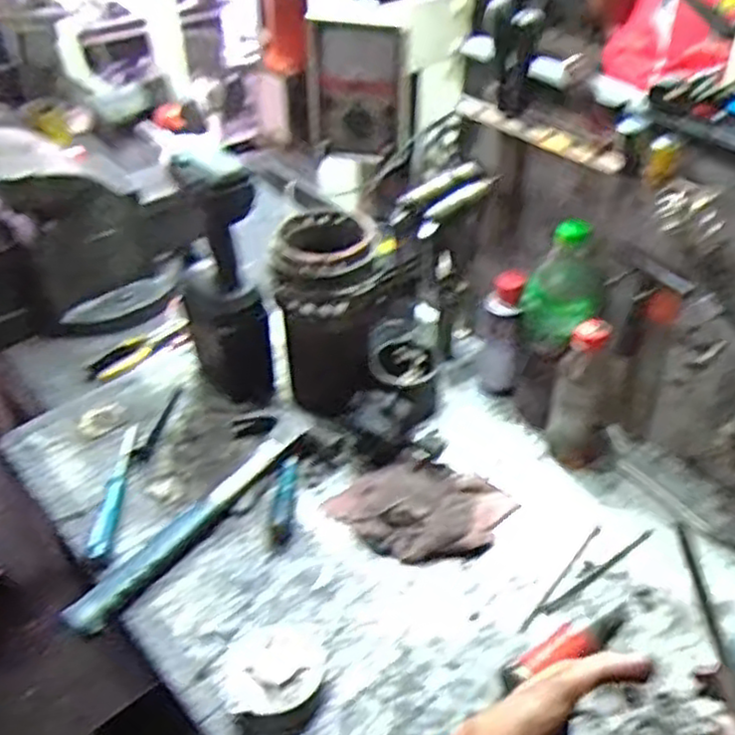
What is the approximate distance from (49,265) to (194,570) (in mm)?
527

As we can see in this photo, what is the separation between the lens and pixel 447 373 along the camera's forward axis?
0.994m

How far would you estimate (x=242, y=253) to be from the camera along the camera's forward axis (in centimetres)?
83.5

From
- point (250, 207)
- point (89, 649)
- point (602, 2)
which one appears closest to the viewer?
point (250, 207)

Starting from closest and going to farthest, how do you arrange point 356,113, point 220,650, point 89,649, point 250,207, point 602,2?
point 220,650, point 250,207, point 356,113, point 89,649, point 602,2

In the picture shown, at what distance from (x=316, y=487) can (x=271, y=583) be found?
0.429 feet

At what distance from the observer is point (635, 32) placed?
66.58 inches

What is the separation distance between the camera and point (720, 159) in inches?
26.88

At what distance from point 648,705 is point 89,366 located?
895 mm

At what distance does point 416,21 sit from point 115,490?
3.472 ft

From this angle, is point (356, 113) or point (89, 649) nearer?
point (356, 113)

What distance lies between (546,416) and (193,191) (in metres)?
0.479

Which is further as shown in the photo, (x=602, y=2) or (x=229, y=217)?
(x=602, y=2)

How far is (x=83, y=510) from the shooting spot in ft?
2.745

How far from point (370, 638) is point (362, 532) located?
0.413 feet

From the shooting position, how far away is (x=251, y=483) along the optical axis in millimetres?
840

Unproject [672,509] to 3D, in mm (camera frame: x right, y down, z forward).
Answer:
(341, 159, 812)

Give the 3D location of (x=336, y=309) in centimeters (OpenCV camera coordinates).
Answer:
(-3.4, -6.5, 82.6)

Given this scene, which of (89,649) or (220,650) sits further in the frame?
(89,649)

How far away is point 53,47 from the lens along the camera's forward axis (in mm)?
1639

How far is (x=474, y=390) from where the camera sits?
962mm

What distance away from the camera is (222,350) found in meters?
0.940

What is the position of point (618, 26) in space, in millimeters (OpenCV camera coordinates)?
(611, -831, 1760)
